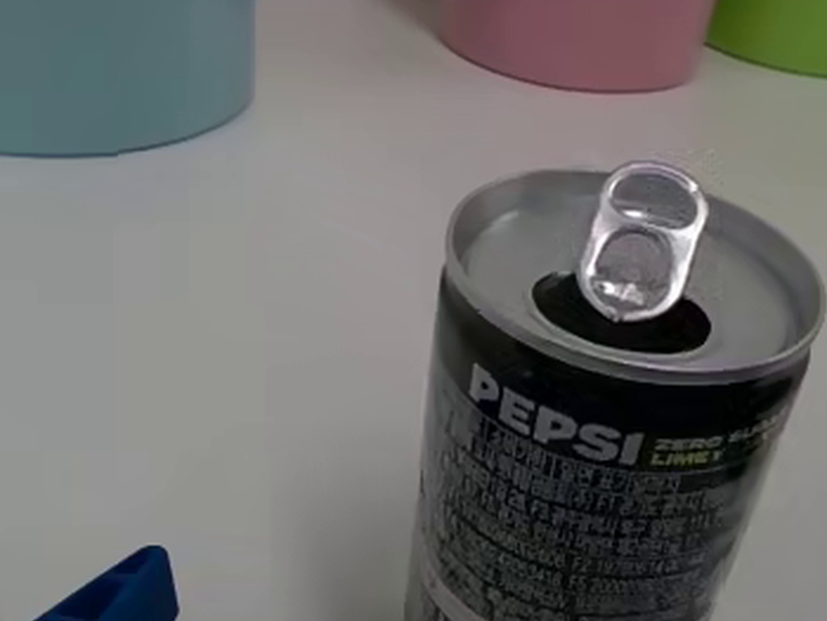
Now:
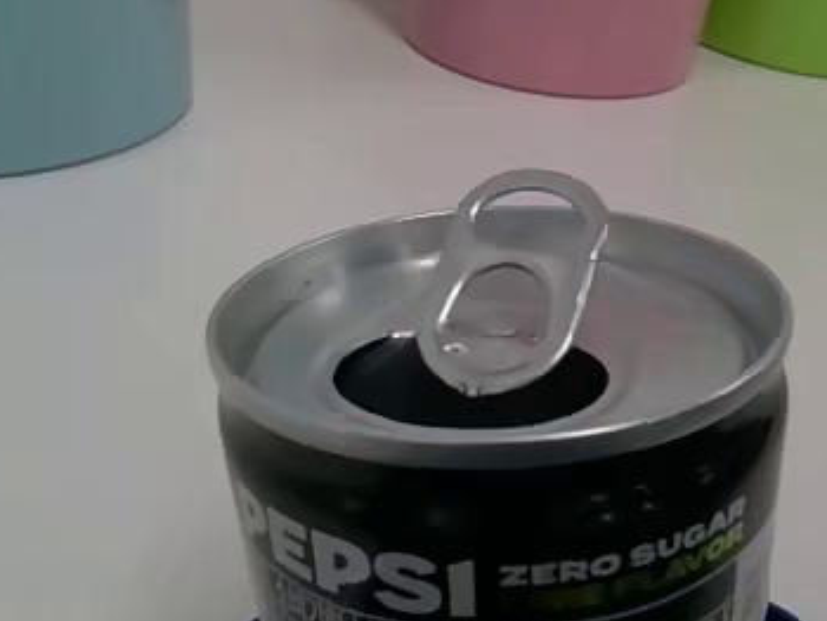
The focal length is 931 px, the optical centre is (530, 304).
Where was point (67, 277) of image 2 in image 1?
[171, 239]
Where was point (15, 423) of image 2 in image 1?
[147, 351]
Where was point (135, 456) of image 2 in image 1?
[248, 377]
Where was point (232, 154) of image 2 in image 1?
[297, 139]
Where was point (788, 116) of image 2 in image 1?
[786, 111]
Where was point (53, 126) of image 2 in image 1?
[148, 112]
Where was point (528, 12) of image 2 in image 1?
[553, 16]
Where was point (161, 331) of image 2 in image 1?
[255, 283]
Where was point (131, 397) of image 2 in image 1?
[238, 333]
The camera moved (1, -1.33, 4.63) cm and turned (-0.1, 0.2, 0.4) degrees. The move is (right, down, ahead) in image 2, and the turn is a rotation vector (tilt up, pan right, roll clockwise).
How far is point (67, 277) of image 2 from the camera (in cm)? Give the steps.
In image 1: (171, 239)
Lens distortion: small
Corrected for the turn = (171, 239) rotated by (0.1, -0.2, -0.4) degrees = (167, 240)
Shift in x = 167 − 67 = 100 px
Pixels from centre = 167 − 530 = -363 px
Depth = (focal length × move right − pixels from centre × move ahead) ÷ shift = (931 × 1 − (-363) × 4.63) ÷ 100 = (931 − (-1680.69)) ÷ 100 = 2611.69 ÷ 100 = 26.1 cm
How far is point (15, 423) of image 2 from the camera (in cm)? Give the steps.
In image 1: (147, 351)
Lens distortion: small
Corrected for the turn = (147, 351) rotated by (0.1, -0.2, -0.4) degrees = (144, 352)
Shift in x = 144 − 15 = 129 px
Pixels from centre = 144 − 530 = -386 px
Depth = (focal length × move right − pixels from centre × move ahead) ÷ shift = (931 × 1 − (-386) × 4.63) ÷ 129 = (931 − (-1787.18)) ÷ 129 = 2718.18 ÷ 129 = 21.1 cm
